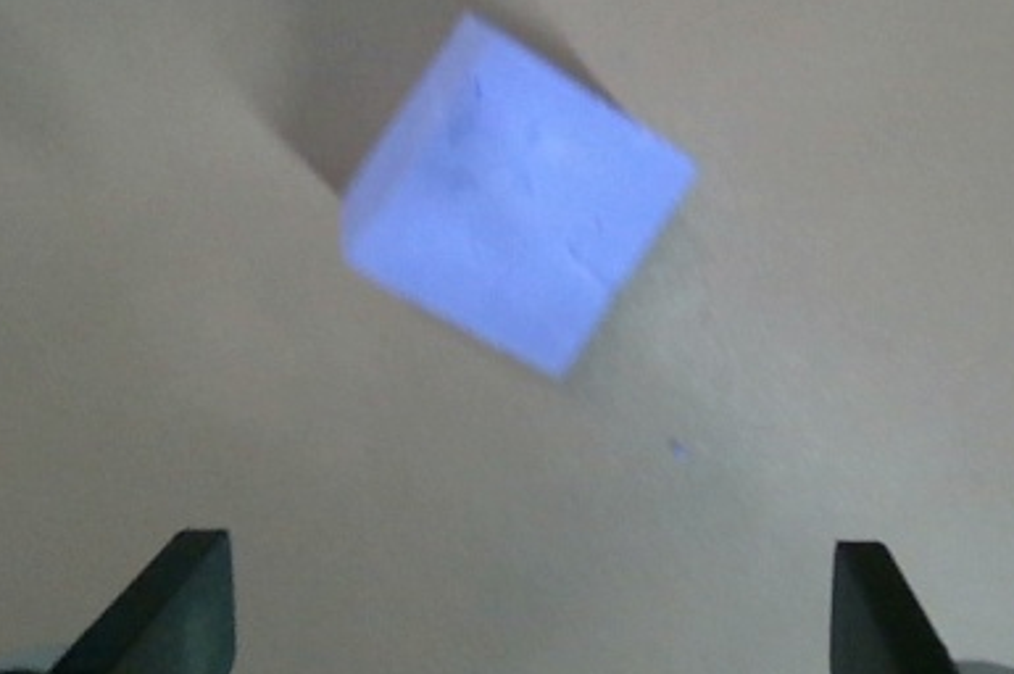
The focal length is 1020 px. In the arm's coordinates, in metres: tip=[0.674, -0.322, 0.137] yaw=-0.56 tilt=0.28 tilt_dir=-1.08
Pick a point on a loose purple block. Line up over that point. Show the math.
Loose purple block: at (512, 193)
Going straight down, the gripper lands at: (443, 316)
Offset right in the picture ≈ 0.012 m
Offset up in the picture ≈ 0.049 m
Picture right, in the arm's axes = (cos(yaw), sin(yaw)) = (cos(-0.56), sin(-0.56)) = (0.847, -0.531)
Picture up, in the arm's axes = (-sin(yaw), cos(yaw)) = (0.531, 0.847)
Move = offset right * picture right + offset up * picture up = 0.012 * (0.847, -0.531) + 0.049 * (0.531, 0.847) = (0.036, 0.035) m
Target = tip + move = (0.674, -0.322) + (0.036, 0.035) = (0.710, -0.287) m
Distance to move = sqrt(0.036^2 + 0.035^2) = 0.050 m
Lined up to begin with (within 0.02 m)? 0.050 >= 0.02, so no
